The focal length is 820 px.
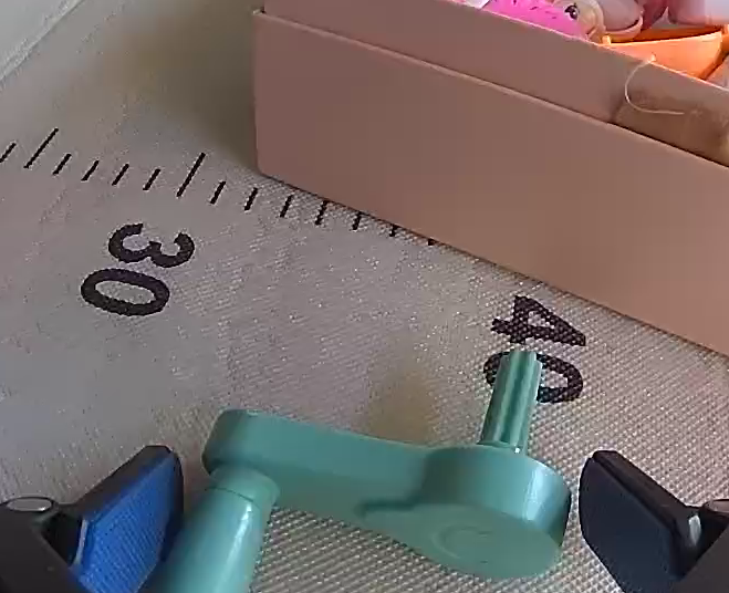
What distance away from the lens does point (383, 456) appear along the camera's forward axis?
13.1 centimetres

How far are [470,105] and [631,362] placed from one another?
72 millimetres

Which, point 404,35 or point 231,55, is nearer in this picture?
point 404,35

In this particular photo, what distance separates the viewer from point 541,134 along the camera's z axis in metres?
0.177

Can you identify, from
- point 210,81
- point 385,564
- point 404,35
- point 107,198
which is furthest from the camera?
point 210,81

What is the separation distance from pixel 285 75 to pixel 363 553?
11.7 cm

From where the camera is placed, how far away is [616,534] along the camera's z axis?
4.39 inches

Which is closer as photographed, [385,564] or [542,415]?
[385,564]

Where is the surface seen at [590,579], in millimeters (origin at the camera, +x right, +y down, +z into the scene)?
(45, 57, 154)

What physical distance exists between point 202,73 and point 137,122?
3.3 centimetres

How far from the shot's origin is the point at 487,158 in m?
0.189

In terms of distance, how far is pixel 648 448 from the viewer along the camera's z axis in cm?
17.6

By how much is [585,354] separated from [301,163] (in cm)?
9.0

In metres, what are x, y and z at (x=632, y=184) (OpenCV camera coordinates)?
(0.059, -0.024, 0.174)

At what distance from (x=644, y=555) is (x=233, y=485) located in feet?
0.217

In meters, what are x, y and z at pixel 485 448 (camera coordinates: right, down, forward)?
(0.019, 0.024, 0.126)

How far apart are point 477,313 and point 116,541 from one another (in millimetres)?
115

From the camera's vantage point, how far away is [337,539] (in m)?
0.158

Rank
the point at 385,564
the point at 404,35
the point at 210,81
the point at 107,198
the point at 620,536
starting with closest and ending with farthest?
the point at 620,536 < the point at 385,564 < the point at 404,35 < the point at 107,198 < the point at 210,81

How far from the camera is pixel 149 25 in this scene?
289 millimetres

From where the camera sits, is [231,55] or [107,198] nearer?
[107,198]

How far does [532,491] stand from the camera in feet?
0.401

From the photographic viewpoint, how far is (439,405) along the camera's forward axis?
0.182 m
